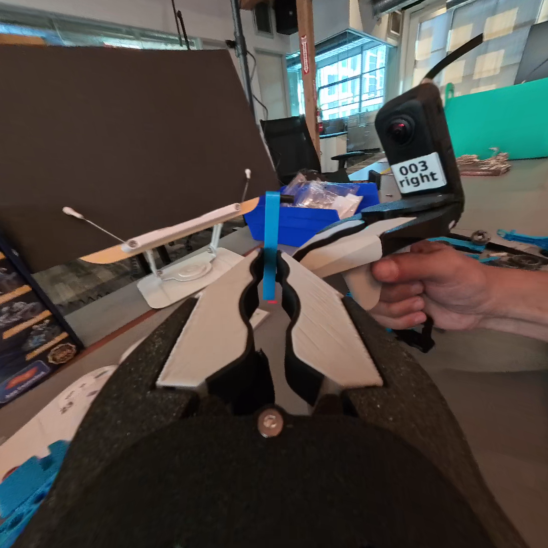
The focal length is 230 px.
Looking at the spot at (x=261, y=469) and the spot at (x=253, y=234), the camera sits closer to the spot at (x=261, y=469).
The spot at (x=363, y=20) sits 445.1 centimeters from the camera.
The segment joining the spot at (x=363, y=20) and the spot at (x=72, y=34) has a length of 491.8 centimeters.
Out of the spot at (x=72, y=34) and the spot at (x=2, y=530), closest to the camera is the spot at (x=2, y=530).
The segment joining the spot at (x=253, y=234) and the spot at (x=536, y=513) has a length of 60.5 centimeters.
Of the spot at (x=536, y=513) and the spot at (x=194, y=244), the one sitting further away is the spot at (x=194, y=244).
